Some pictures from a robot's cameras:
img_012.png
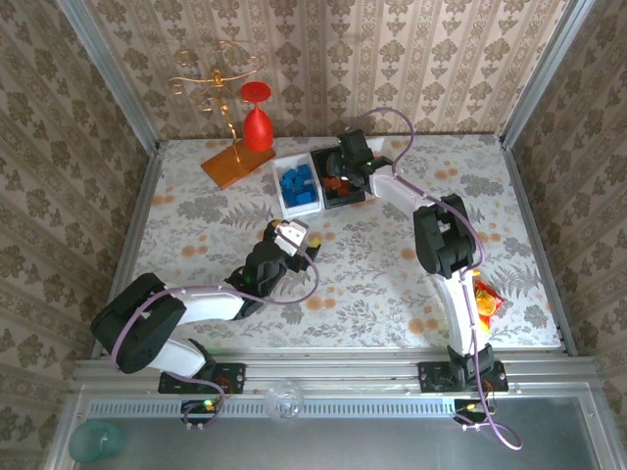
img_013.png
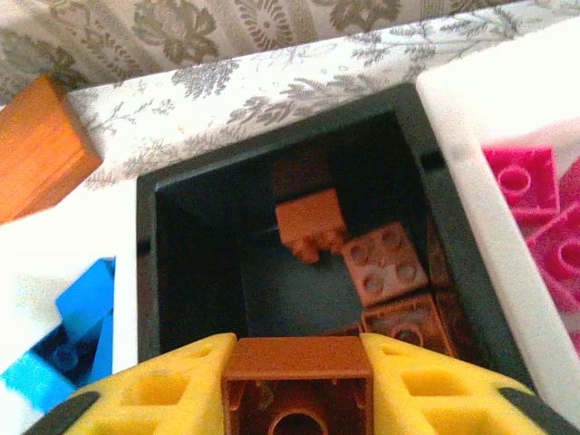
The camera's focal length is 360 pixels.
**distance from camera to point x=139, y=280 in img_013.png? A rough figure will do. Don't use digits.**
One hundred thirty-six millimetres.

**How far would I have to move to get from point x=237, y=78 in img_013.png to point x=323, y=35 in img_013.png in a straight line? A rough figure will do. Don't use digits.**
Seventy-three millimetres.

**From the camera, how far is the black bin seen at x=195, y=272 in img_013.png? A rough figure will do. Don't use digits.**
One hundred fifty-eight millimetres.

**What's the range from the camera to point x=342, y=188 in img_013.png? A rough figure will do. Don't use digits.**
One hundred seventy-five millimetres.

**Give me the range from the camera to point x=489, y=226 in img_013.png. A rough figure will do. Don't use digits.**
One hundred four millimetres.

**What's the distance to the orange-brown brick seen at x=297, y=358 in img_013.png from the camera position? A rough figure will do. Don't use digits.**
Seventy-eight millimetres.

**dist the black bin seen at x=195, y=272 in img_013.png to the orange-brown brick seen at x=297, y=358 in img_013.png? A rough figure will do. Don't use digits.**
Ninety-two millimetres.

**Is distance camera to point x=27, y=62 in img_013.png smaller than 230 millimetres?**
No.

